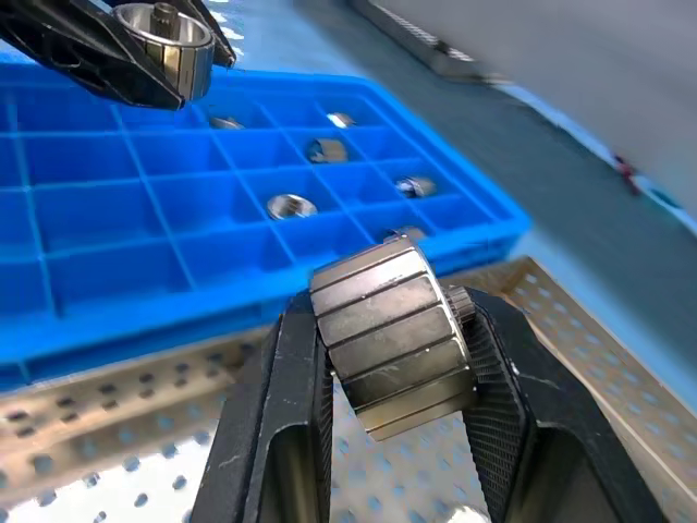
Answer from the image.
> Range to the spot at column 22, row 502, in meters?
0.148
> Range to the spot at column 170, row 354, in meters?
0.167
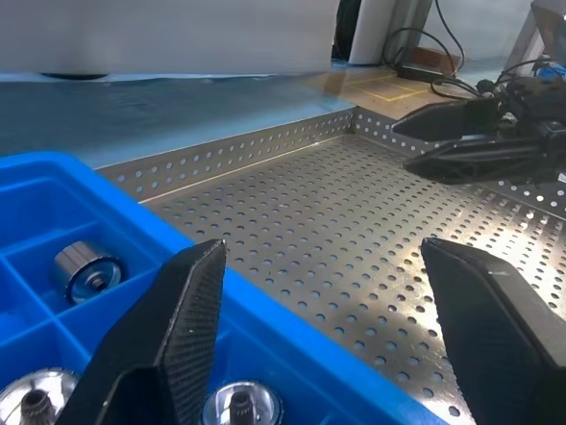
> Range to the spot at column 36, row 68, in meters?
0.511
> Range to the spot at column 259, row 154, in meters?
0.423
